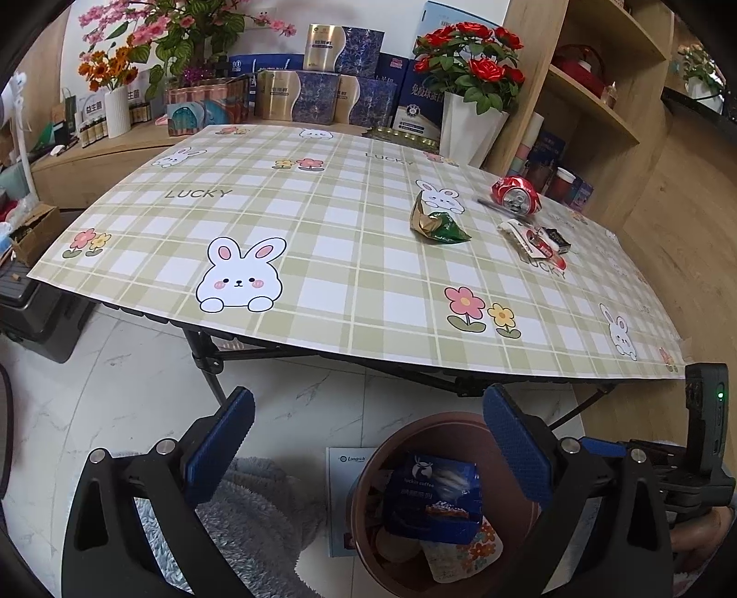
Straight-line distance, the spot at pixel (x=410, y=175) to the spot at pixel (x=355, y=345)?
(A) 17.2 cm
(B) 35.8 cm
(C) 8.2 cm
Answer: (B) 35.8 cm
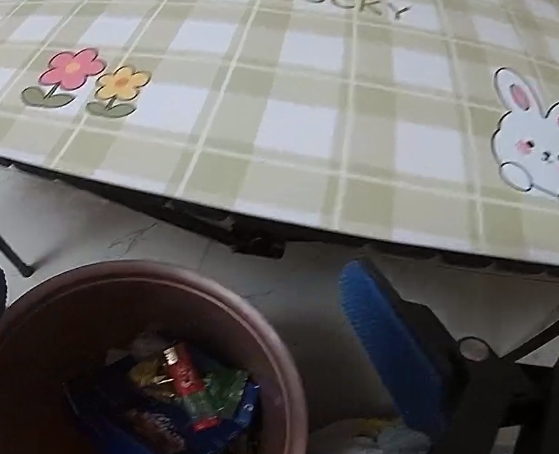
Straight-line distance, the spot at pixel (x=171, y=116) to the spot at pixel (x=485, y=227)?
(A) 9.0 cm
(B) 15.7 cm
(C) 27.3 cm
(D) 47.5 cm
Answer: (B) 15.7 cm
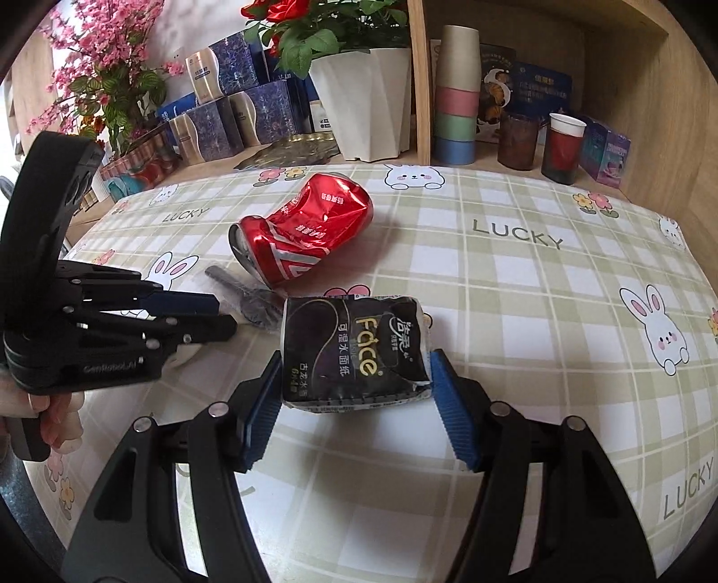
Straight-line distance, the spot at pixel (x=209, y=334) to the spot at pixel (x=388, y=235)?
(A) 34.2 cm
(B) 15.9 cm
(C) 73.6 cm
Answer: (B) 15.9 cm
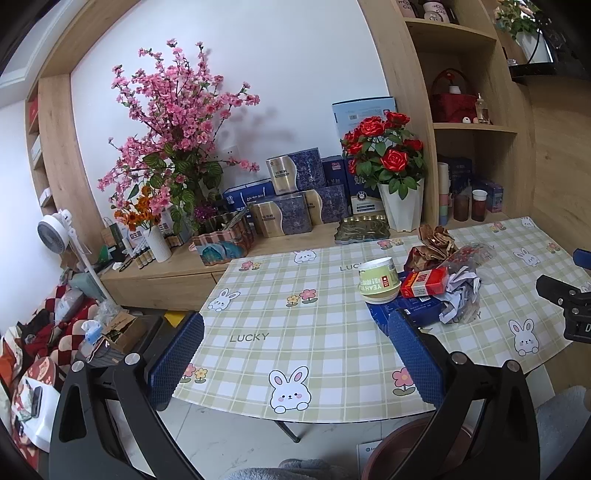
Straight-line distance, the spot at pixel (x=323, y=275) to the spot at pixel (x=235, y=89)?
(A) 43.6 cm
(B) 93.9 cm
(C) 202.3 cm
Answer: (B) 93.9 cm
